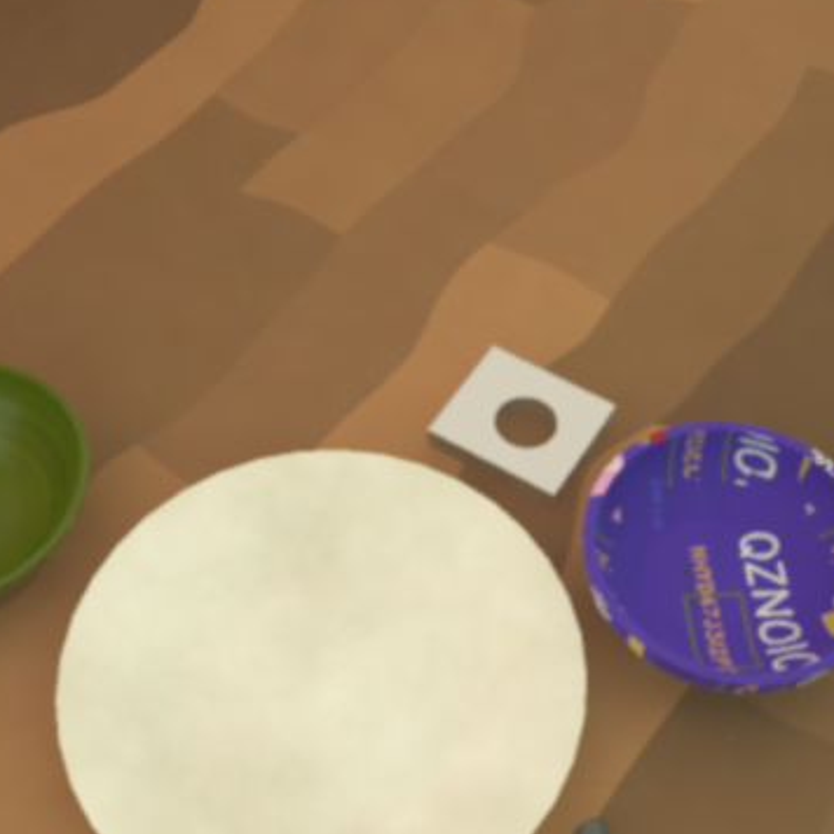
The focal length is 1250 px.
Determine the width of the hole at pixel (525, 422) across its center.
26 mm
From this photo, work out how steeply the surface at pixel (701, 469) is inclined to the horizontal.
51 deg
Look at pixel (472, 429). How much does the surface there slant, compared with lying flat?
0 deg
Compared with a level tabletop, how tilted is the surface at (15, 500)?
0 deg
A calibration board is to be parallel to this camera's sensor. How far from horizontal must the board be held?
36 deg
